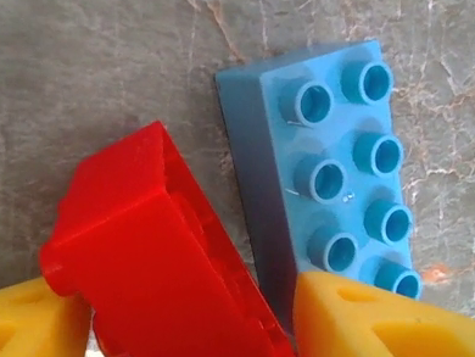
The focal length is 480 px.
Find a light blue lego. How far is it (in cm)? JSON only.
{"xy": [317, 152], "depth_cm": 9.9}
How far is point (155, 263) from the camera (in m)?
0.067
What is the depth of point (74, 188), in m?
0.084
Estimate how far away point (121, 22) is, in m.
0.099
